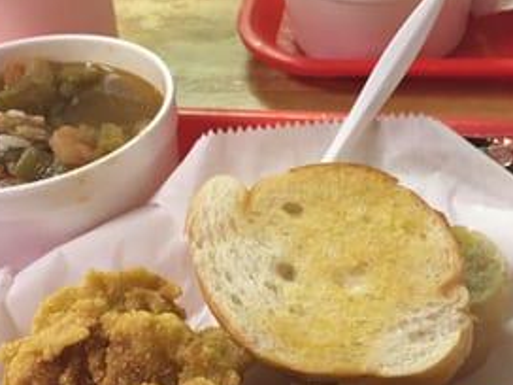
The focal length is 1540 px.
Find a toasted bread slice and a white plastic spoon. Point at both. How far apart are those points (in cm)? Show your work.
Toasted bread slice: pixel (334, 276), depth ≈ 48.9 cm
White plastic spoon: pixel (389, 70), depth ≈ 53.6 cm
Difference across the image ≈ 7.5 cm
Depth difference = 53.6 − 48.9 = 4.7 cm
Straight-line distance = √(difference across the image² + depth difference²) = √(7.5² + 4.7²) = 8.9 cm
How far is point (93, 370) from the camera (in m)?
0.454
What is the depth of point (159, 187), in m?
0.550
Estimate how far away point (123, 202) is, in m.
0.536
